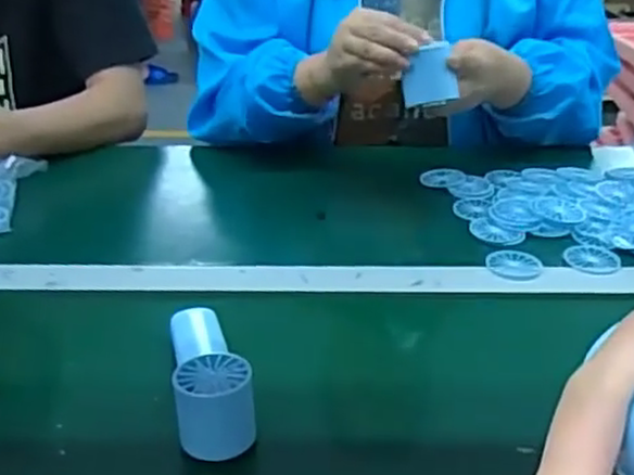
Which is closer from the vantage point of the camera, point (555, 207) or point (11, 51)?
point (555, 207)

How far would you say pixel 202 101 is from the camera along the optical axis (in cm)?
98.1

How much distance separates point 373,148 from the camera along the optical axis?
97.8 cm

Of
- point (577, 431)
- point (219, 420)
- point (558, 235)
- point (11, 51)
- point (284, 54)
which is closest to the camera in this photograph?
point (577, 431)

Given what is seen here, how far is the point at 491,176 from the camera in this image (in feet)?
2.96

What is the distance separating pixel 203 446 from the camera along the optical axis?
511mm

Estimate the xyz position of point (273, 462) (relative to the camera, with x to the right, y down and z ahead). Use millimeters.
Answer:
(-32, 164, 562)

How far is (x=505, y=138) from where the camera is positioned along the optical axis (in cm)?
101.0

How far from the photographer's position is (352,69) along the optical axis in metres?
0.80

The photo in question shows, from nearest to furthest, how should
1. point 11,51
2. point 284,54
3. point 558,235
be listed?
1. point 558,235
2. point 284,54
3. point 11,51

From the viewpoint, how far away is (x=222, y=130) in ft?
3.15

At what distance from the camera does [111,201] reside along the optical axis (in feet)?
3.46

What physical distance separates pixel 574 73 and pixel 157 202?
0.58 meters

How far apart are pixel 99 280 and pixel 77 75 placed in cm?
40.5

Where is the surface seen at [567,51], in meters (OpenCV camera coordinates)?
(0.294, -0.219, 0.920)

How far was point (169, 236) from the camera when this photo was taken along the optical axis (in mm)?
1123

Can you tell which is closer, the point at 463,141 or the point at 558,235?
the point at 558,235

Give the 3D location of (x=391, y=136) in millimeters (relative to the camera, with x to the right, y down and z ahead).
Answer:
(94, -129, 986)

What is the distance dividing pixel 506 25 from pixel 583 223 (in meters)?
0.27

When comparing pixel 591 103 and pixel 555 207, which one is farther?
pixel 591 103

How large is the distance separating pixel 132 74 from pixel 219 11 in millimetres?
144

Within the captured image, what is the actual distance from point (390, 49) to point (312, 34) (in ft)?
0.73

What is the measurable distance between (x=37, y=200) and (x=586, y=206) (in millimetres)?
646
